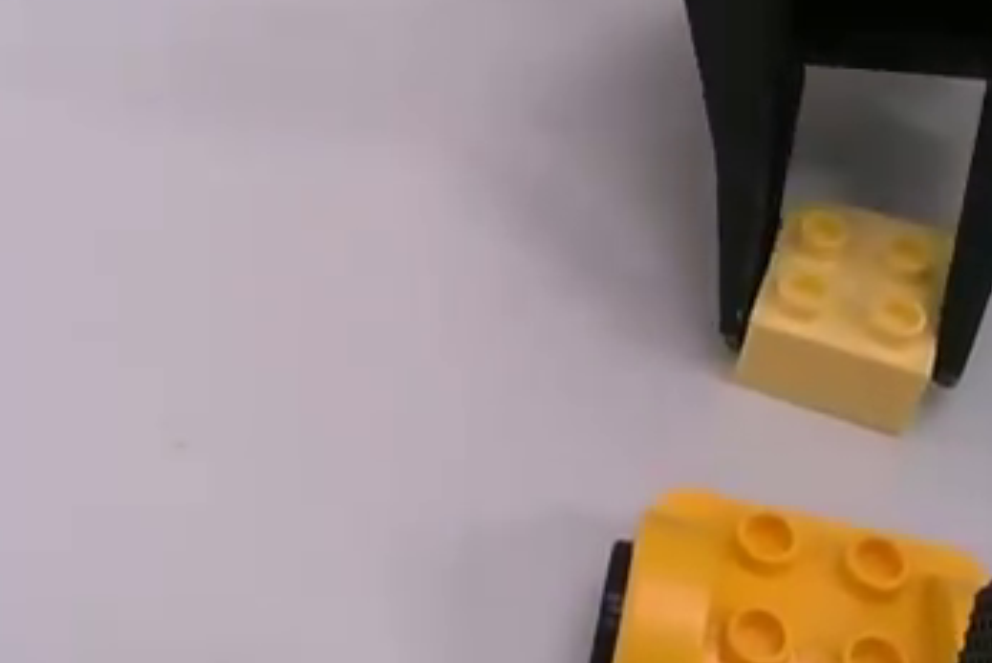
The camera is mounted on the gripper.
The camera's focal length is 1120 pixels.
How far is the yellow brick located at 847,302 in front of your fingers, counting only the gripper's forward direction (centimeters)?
approx. 10.9 cm
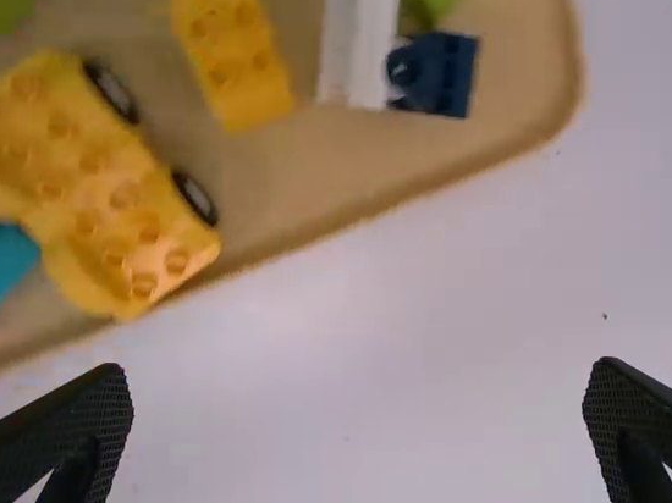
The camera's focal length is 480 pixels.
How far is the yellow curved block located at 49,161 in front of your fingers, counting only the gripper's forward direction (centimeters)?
approx. 9.0 cm
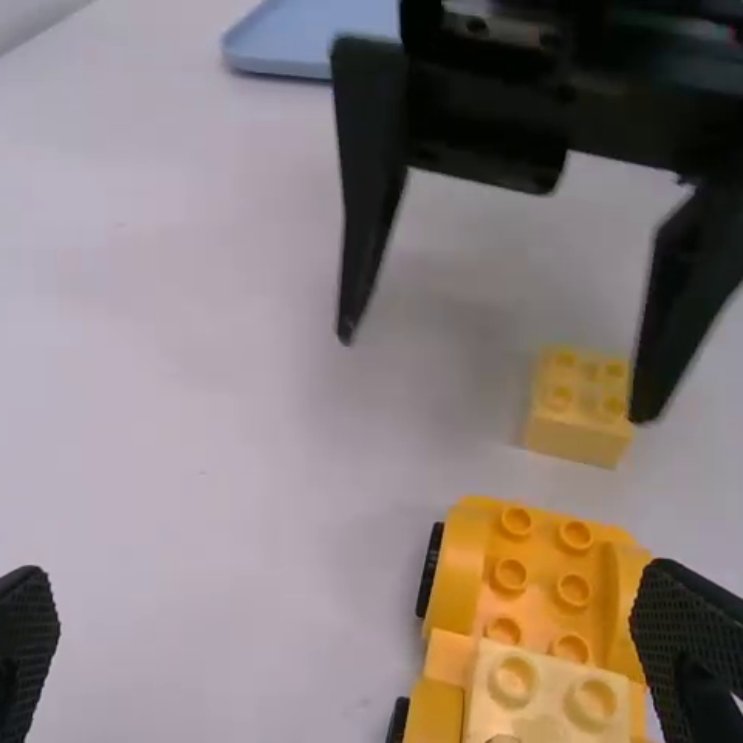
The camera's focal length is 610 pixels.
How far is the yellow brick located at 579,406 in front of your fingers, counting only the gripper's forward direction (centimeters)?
approx. 10.7 cm
